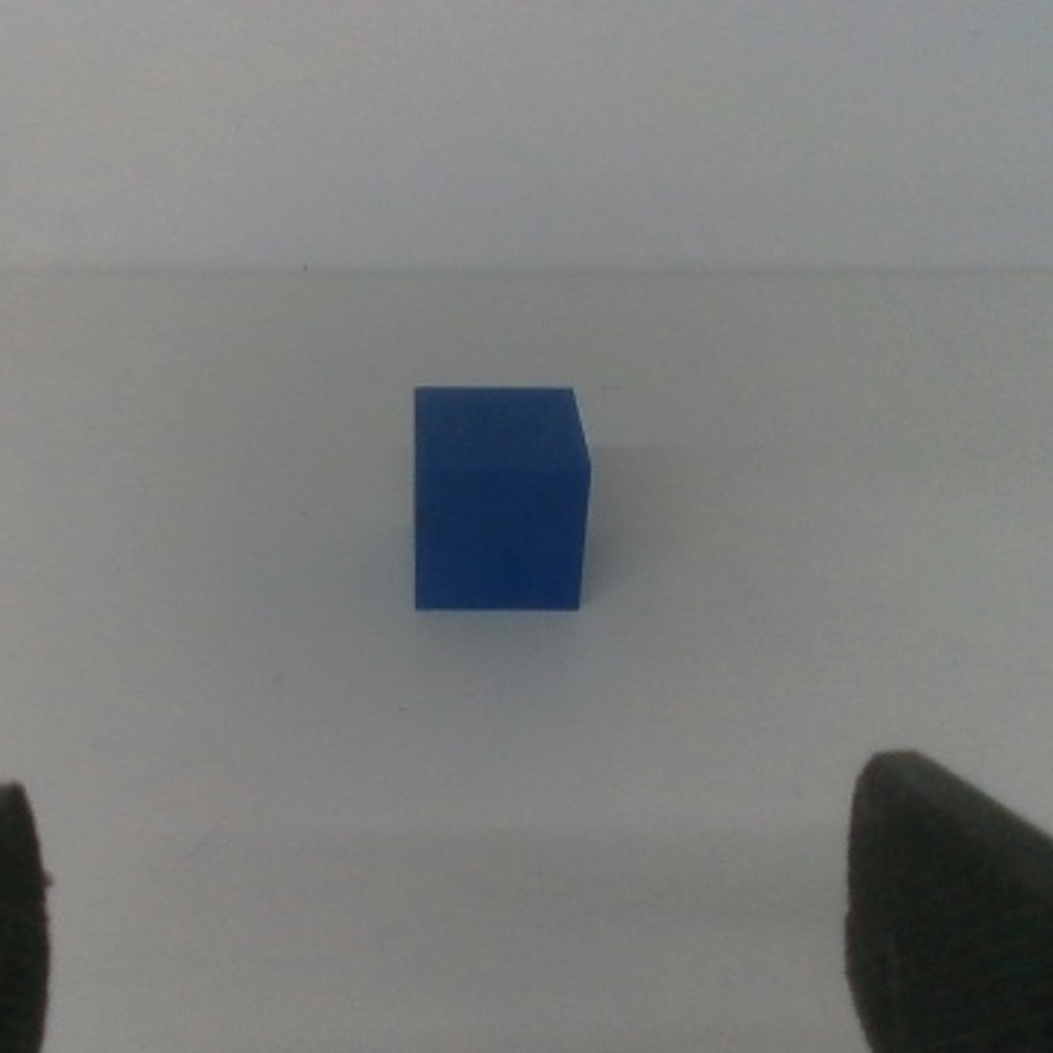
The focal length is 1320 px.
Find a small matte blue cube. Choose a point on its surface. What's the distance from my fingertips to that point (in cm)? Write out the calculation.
Where the fingertips would meet: pixel (458, 872), depth ≈ 11.9 cm
Small matte blue cube: pixel (504, 457), depth ≈ 37.1 cm
Forward = object depth - fingertip depth = 37.1 - 11.9 = 25.2 cm
Right of the fingertips ≈ 2.1 cm
Down from the fingertips ≈ -5.1 cm
Distance = sqrt(forward^2 + right^2 + down^2) = sqrt(25.2^2 + 2.1^2 + (-5.1)^2) = 25.8 cm
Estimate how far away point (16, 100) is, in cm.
58.5
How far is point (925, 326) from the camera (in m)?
0.584
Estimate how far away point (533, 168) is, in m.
0.603
